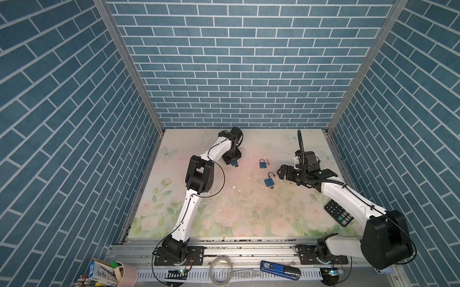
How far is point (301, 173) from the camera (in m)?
0.728
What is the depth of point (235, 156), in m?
0.967
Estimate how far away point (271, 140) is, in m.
1.182
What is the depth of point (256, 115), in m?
1.167
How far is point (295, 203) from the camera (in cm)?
90.8
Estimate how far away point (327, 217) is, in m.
0.867
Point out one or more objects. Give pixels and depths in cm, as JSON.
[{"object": "right blue padlock", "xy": [269, 182], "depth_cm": 97.3}]
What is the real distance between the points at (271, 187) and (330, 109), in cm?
63.5
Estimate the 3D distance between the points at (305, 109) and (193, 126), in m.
0.771
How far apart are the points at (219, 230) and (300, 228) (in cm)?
37.9
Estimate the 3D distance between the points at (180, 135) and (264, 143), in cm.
57.7
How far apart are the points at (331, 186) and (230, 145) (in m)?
0.430
